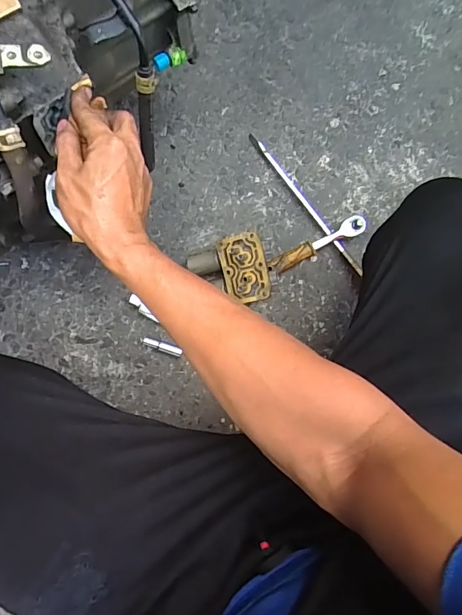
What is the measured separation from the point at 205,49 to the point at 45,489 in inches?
26.04

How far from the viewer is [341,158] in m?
0.70

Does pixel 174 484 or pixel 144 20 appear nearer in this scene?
pixel 174 484

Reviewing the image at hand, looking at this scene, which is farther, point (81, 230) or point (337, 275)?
point (337, 275)

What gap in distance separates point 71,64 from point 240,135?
0.34m

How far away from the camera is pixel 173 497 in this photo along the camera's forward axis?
0.39m

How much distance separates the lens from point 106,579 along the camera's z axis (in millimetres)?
358

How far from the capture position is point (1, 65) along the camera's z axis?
1.148 ft

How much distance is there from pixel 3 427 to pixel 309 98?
0.63 metres

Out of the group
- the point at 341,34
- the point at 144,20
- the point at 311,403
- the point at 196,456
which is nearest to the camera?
the point at 311,403

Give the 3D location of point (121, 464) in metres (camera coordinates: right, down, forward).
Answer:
(-0.103, 0.148, 0.404)

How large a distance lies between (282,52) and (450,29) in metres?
0.28

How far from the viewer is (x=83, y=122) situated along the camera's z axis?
1.212 ft

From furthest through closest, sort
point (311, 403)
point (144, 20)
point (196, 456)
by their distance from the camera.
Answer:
1. point (144, 20)
2. point (196, 456)
3. point (311, 403)

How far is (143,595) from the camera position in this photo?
36.0cm

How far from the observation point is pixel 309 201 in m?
0.69

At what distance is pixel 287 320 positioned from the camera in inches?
27.51

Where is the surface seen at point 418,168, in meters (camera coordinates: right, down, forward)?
(0.309, -0.230, 0.701)

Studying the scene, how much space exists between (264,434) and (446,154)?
2.026 ft

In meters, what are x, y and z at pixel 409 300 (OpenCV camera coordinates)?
(0.172, -0.007, 0.408)

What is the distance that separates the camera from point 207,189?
0.69 metres

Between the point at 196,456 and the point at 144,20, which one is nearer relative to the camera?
the point at 196,456

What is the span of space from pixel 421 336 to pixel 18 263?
0.59 m
